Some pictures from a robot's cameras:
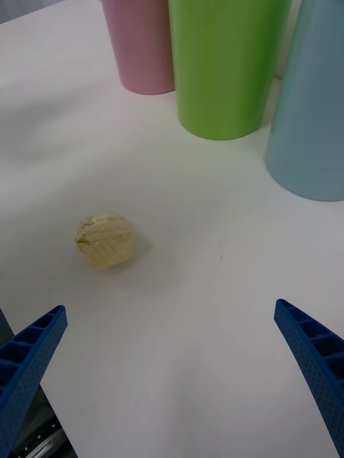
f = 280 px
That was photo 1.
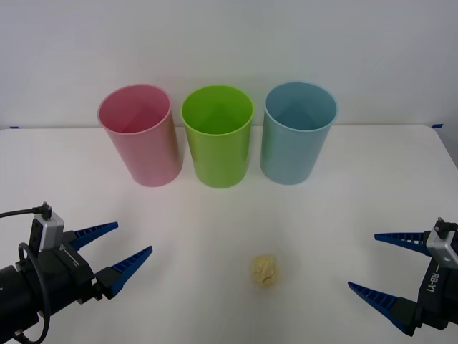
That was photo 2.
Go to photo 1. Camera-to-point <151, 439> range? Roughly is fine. 25 centimetres.
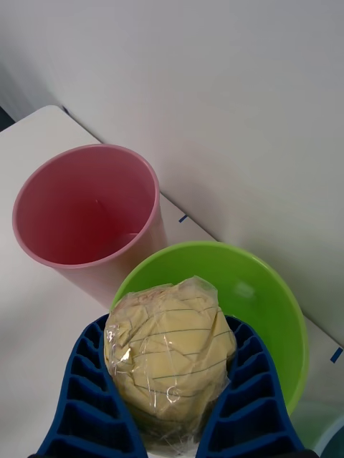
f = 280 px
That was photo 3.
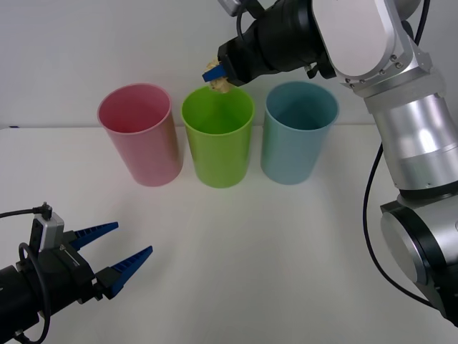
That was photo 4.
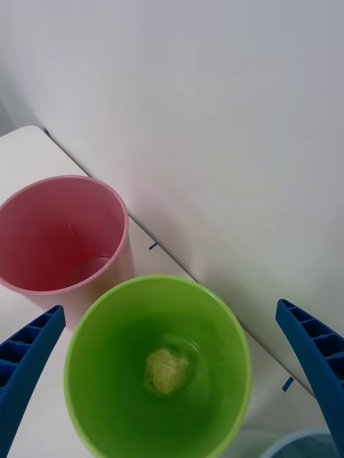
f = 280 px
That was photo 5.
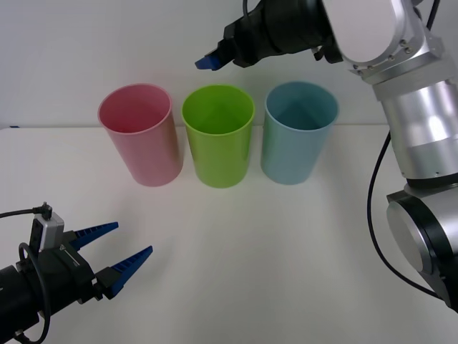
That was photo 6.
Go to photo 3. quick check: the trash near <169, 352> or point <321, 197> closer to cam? The trash near <169, 352>.
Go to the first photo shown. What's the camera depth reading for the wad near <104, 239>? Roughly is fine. 30 centimetres.
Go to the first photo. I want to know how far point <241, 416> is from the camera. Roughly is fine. 25 centimetres.
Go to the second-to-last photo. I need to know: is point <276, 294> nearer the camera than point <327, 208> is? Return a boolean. False
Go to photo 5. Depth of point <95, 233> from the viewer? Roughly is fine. 47 centimetres.
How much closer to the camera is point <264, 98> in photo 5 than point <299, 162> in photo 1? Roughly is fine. 12 centimetres.
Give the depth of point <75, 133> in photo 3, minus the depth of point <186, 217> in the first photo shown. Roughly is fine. 32 centimetres.
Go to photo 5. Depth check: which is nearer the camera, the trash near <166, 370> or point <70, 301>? Point <70, 301>.
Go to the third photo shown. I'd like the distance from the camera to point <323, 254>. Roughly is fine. 33 centimetres.
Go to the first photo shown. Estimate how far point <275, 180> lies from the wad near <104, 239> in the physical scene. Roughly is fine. 25 centimetres.
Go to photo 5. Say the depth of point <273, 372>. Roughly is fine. 45 centimetres.
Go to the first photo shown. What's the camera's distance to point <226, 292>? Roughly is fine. 32 centimetres.
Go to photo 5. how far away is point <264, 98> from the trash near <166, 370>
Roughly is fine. 38 centimetres.
